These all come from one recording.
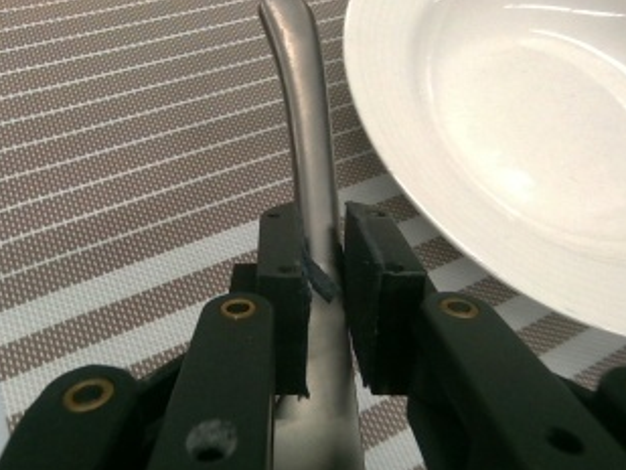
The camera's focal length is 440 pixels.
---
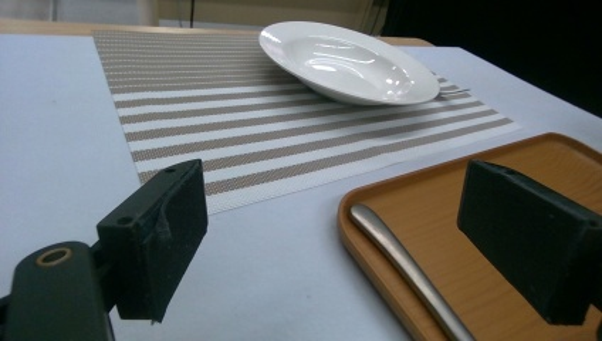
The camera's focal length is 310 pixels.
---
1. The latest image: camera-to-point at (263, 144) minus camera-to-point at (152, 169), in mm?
49
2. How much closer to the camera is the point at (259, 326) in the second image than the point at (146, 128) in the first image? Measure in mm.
34
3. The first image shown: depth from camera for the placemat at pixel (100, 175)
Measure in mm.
166
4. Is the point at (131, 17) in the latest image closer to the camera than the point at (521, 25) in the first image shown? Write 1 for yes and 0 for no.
0
